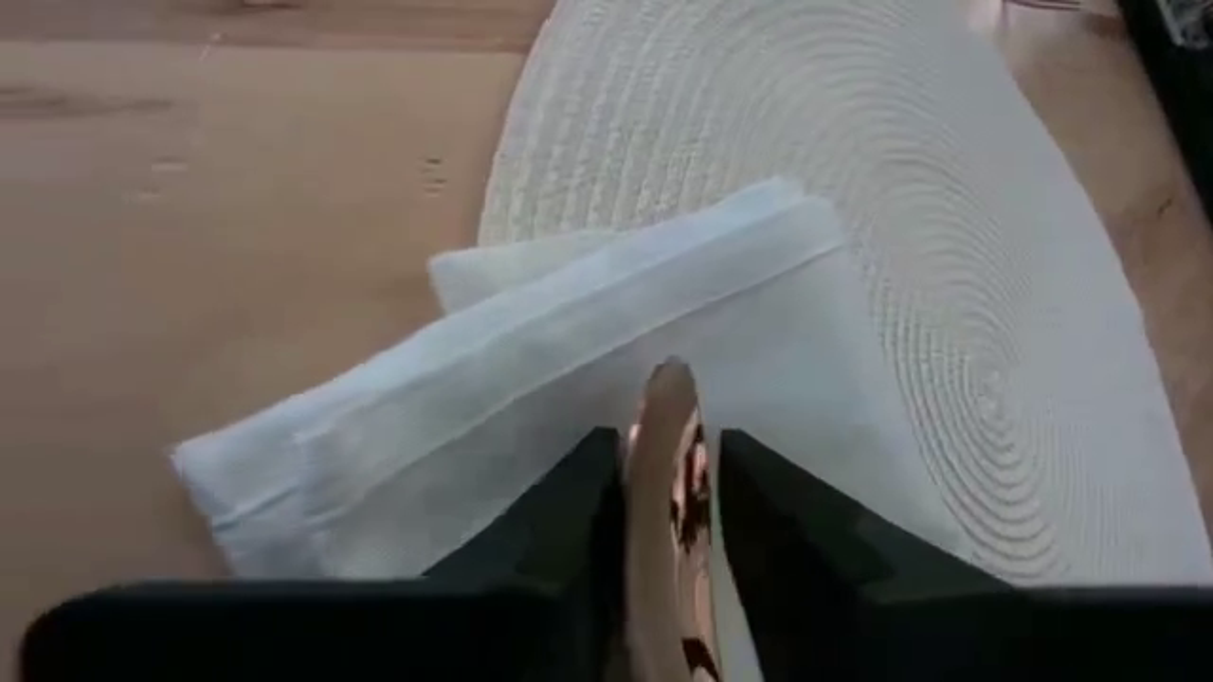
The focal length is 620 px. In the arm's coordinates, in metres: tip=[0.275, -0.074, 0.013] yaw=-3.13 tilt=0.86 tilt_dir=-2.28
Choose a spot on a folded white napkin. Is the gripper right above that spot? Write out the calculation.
Folded white napkin: at (512, 427)
Where the gripper would land: (614, 459)
Error right in the image ≈ -0.024 m
Error up in the image ≈ 0.004 m
Image right, in the arm's axes = (cos(yaw), sin(yaw)) = (cos(-3.13), sin(-3.13)) = (-1.000, -0.012)
Image up, in the arm's axes = (-sin(yaw), cos(yaw)) = (0.012, -1.000)
Move = error right × image right + error up × image up = -0.024 × (-1.000, -0.012) + 0.004 × (0.012, -1.000) = (0.024, -0.004) m
Target = tip + move = (0.275, -0.074) + (0.024, -0.004) = (0.299, -0.078) m
Length of the move = √(0.024² + (-0.004)²) = 0.024 m
Lined up (within 0.02 m)? 0.024 ≥ 0.02, so no
